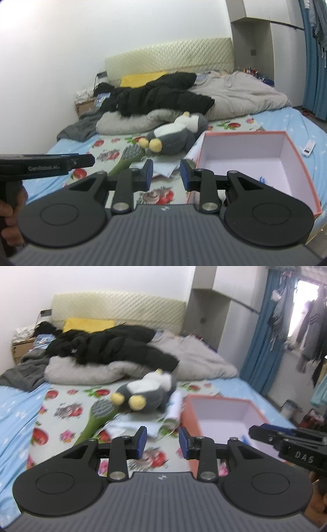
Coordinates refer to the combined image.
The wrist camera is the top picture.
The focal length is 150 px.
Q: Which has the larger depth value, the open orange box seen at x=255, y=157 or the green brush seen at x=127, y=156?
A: The green brush is the more distant one.
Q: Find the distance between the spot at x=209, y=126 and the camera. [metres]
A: I'd say 0.779 m.
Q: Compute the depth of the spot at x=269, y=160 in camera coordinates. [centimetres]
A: 46.2 cm from the camera.
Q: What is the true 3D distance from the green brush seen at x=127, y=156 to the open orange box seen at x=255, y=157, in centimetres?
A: That's roughly 50.6 cm.
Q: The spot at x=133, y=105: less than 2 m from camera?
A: yes
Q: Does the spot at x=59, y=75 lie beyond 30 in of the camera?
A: yes
